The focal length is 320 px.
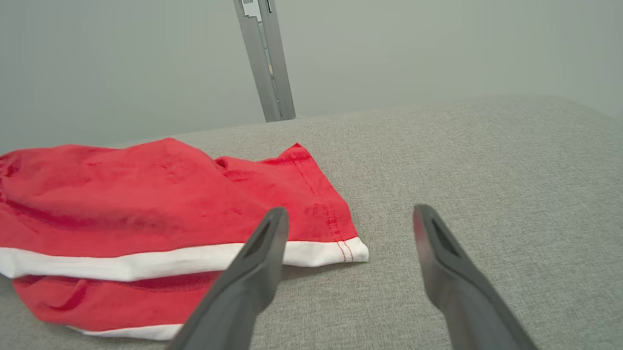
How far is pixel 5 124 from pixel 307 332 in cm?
93.2

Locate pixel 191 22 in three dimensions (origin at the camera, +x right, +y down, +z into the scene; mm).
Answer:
(-238, -306, 664)

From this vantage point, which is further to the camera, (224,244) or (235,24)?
(235,24)

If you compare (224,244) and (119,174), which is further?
(119,174)

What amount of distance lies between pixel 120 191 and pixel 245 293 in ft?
0.672

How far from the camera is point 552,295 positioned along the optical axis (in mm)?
173

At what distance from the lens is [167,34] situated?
67.6cm

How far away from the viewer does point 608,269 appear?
7.10 inches

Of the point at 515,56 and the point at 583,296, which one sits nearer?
the point at 583,296

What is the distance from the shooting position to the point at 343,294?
0.195m

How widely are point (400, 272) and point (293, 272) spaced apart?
0.072 metres

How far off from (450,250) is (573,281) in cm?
16.3

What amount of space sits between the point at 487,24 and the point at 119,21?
0.768m

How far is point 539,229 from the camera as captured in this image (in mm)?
213

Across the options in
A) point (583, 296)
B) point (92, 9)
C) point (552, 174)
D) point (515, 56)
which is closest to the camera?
point (583, 296)

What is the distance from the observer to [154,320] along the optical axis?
186 mm

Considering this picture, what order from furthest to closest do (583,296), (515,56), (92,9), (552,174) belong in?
(515,56), (92,9), (552,174), (583,296)

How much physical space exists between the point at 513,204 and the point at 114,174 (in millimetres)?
319

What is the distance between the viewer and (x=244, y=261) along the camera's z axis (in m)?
0.084

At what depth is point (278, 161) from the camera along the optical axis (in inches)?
12.13

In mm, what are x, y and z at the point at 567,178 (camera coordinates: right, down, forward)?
(225, 3, 255)

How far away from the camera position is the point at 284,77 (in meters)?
0.730

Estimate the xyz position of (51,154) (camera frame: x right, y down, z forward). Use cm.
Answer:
(-21.4, -1.6, 27.4)
